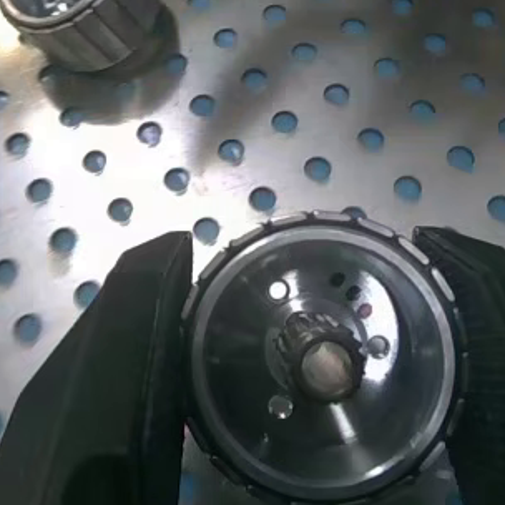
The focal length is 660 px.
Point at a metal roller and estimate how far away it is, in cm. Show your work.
Pixel: (266, 343)
Endpoints: (318, 214), (328, 503)
Apparent span = √((328 − 318)² + (503 − 214)²) = 289 px
Physical span ≈ 3.8 cm
Distance from the camera = focal length × physical span / apparent span = 660 × 3.8 / 289 = 8.7 cm
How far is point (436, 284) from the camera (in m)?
0.088
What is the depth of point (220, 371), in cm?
8.9
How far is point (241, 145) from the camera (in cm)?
15.3
